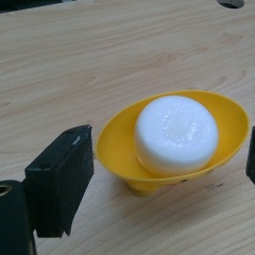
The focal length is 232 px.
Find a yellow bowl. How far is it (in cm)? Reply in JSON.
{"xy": [227, 124], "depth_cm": 20.0}
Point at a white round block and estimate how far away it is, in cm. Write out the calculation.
Location: (175, 134)
Edge pixels: (135, 136), (218, 136)
Size in pixels = 218 - 135 = 83 px
Real size ≈ 6.2 cm
Distance = focal length · real size / size in pixels = 232 · 6.2 / 83 = 17.3 cm
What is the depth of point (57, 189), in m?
0.067
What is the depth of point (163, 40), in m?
0.330
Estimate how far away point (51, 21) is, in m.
0.338
